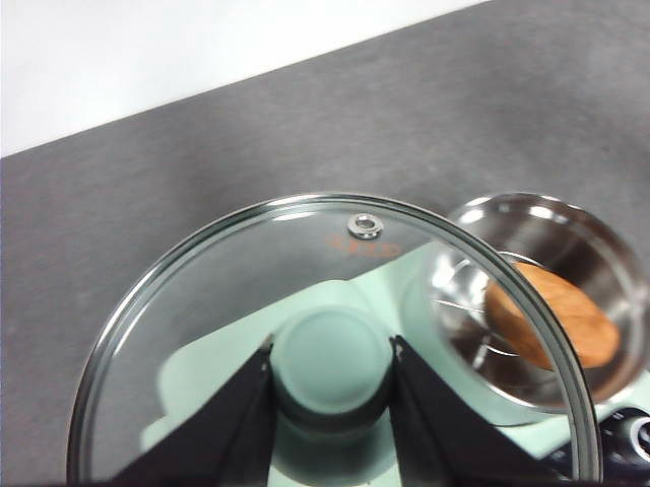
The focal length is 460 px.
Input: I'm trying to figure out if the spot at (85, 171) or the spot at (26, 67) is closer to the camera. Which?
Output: spot at (26, 67)
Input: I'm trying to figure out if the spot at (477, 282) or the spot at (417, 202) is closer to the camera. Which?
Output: spot at (477, 282)
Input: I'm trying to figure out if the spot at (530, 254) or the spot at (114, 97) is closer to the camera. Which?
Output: spot at (530, 254)
